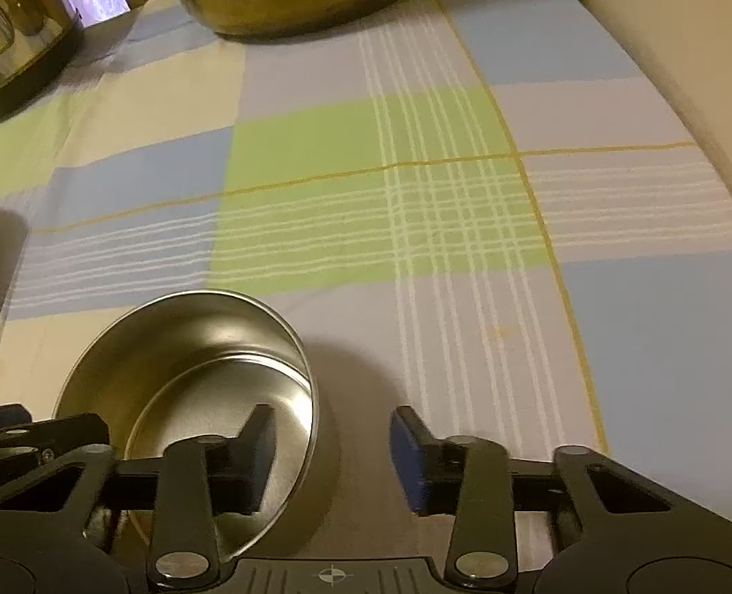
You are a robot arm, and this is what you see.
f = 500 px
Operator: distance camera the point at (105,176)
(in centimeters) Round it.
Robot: I'd say 34 centimeters.
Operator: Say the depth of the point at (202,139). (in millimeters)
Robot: Depth: 340 millimeters.
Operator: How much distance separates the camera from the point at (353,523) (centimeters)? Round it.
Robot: 18 centimeters.
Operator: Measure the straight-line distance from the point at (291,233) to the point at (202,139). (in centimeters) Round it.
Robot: About 13 centimeters.
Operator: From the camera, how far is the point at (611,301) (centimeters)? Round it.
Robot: Looks like 21 centimeters.
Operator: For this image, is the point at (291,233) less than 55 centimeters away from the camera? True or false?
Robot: True
